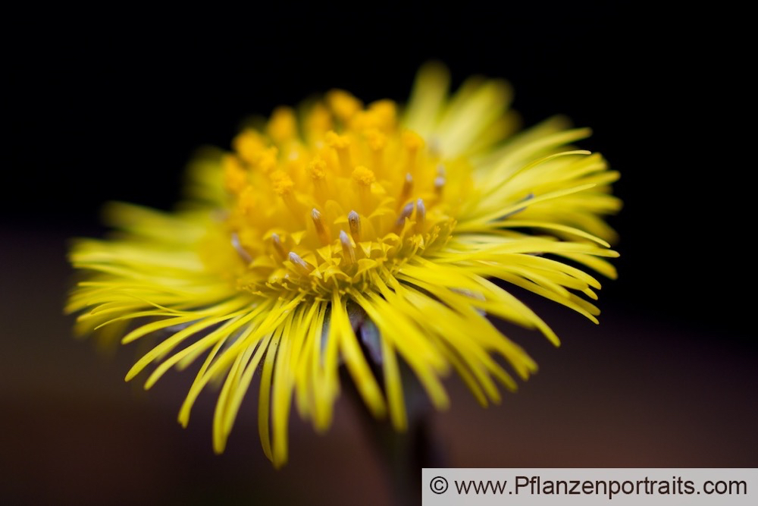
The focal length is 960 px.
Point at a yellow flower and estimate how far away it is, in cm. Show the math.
Pixel: (355, 254)
Endpoints: (78, 326), (616, 178)
Apparent size = sqrt((616 - 78)^2 + (326 - 178)^2) = 558 px
Physical size ≈ 2.5 cm
Depth = focal length * physical size / apparent size = 960 * 2.5 / 558 = 4.3 cm
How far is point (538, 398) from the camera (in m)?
0.06
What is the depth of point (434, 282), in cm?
3.9
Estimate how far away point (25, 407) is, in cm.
5.6
